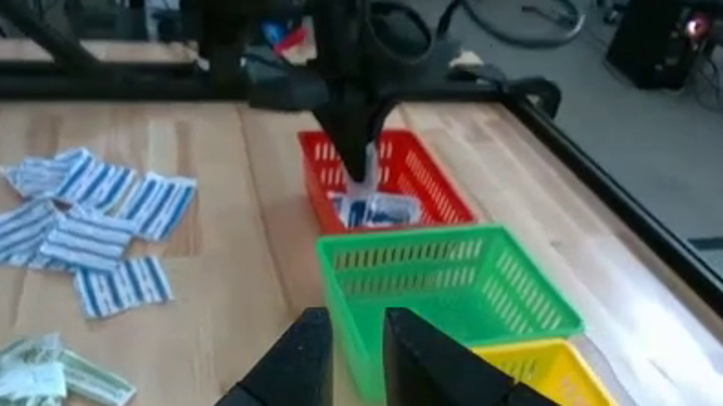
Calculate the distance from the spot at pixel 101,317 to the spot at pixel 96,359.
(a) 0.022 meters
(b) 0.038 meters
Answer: (b) 0.038 meters
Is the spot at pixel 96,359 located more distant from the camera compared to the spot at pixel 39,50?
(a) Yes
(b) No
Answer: (b) No
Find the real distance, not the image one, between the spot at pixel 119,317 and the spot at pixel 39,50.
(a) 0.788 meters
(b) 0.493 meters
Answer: (b) 0.493 meters
